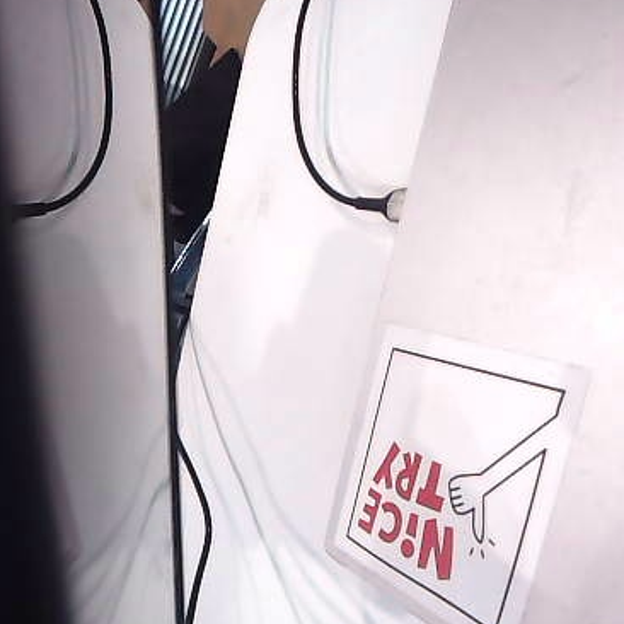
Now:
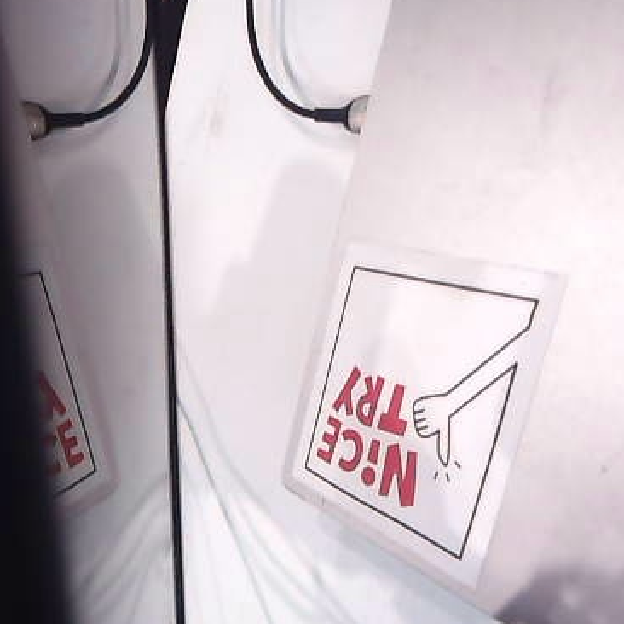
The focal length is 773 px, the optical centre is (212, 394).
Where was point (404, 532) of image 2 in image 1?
[442, 605]
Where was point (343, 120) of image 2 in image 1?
[382, 209]
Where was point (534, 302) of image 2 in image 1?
[561, 393]
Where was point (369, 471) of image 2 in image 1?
[407, 543]
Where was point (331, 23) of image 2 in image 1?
[372, 117]
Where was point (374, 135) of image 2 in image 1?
[411, 227]
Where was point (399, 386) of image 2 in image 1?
[436, 463]
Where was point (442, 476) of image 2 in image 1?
[477, 552]
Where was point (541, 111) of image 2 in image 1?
[565, 216]
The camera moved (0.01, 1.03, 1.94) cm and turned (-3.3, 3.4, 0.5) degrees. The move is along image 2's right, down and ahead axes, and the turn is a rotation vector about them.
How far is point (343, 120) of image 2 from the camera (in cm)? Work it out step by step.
Match in image 1: (382, 209)
Lens distortion: small
With the camera's turn undone = (382, 209) rotated by (3.3, -3.4, -0.5) degrees = (335, 162)
Parallax in y = 162 − 120 = 42 px
Pixels from centre = 162 − 394 = -232 px
Depth = (focal length × move down − pixels from centre × move ahead) / parallax = (773 × 1.03 − (-232) × 1.94) / 42 = (796.19 − (-450.08)) / 42 = 1246.27 / 42 = 29.7 cm
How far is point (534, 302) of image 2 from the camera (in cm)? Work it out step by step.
Match in image 1: (561, 393)
Lens distortion: small
With the camera's turn undone = (561, 393) rotated by (3.3, -3.4, -0.5) degrees = (508, 346)
Parallax in y = 346 − 302 = 44 px
Pixels from centre = 346 − 394 = -48 px
Depth = (focal length × move down − pixels from centre × move ahead) / parallax = (773 × 1.03 − (-48) × 1.94) / 44 = (796.19 − (-93.12)) / 44 = 889.31 / 44 = 20.2 cm
